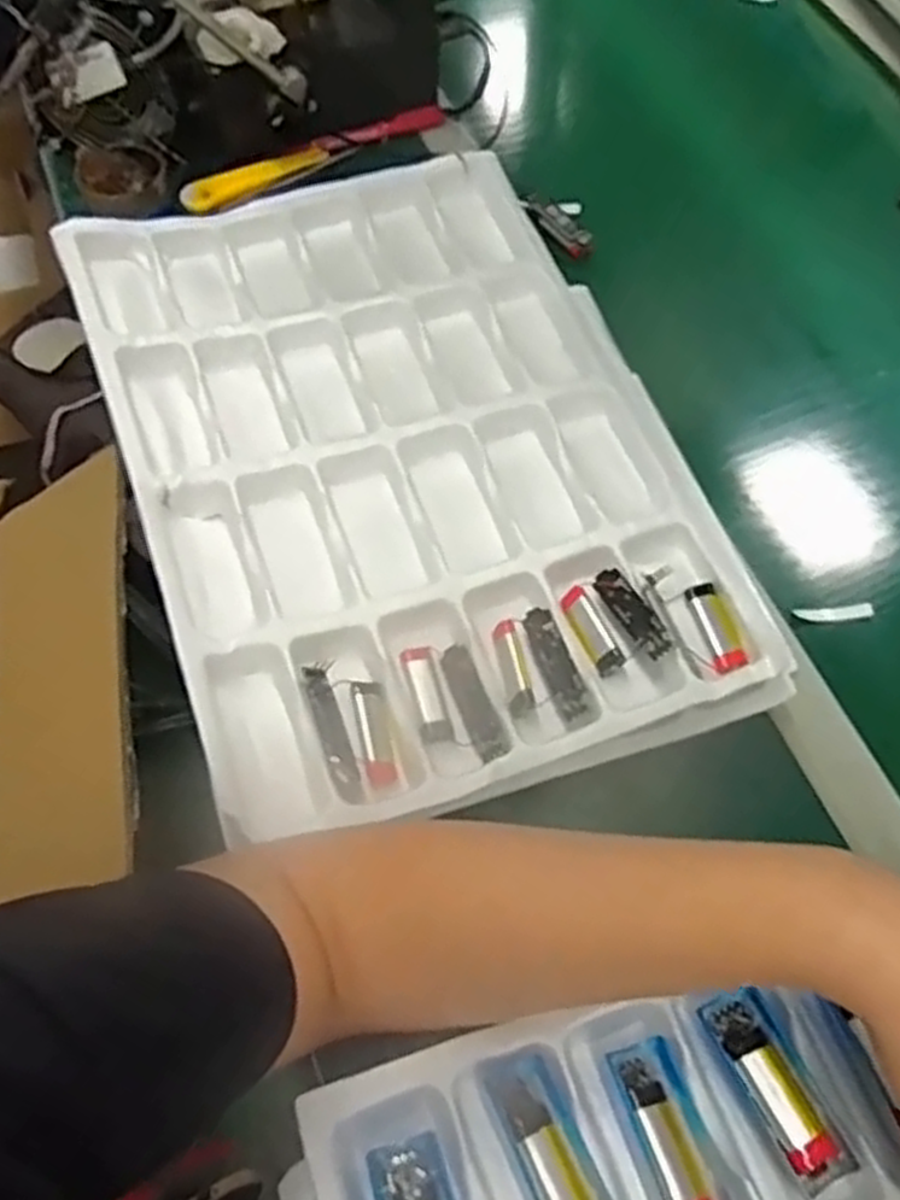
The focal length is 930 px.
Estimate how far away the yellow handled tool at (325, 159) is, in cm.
74.6
